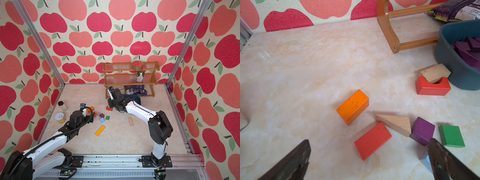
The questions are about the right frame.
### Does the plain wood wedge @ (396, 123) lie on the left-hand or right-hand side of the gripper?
Right.

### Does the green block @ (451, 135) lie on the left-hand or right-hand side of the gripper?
Right.

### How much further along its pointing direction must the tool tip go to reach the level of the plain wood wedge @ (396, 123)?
8.2 centimeters.

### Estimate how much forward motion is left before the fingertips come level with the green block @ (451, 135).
7.2 centimeters.

